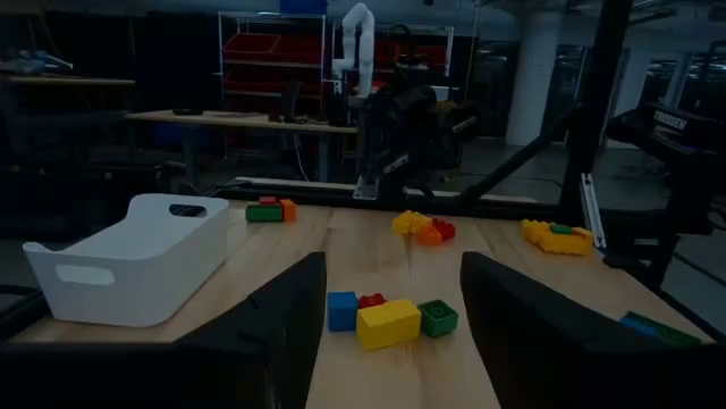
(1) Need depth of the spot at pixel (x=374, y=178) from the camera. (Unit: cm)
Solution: Looks like 84.1cm.
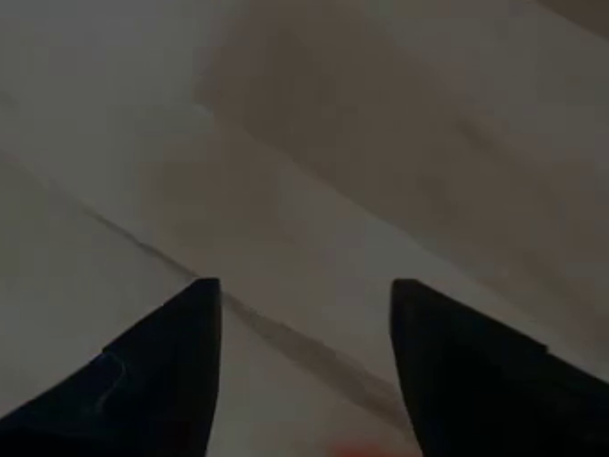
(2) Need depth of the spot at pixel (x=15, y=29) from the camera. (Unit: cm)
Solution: Looks like 16.4cm.
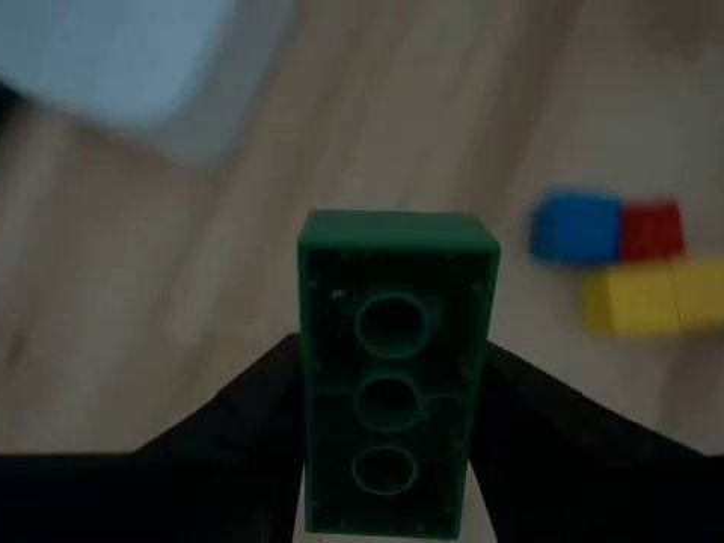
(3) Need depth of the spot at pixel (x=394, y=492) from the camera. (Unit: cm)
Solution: Looks like 8.7cm.
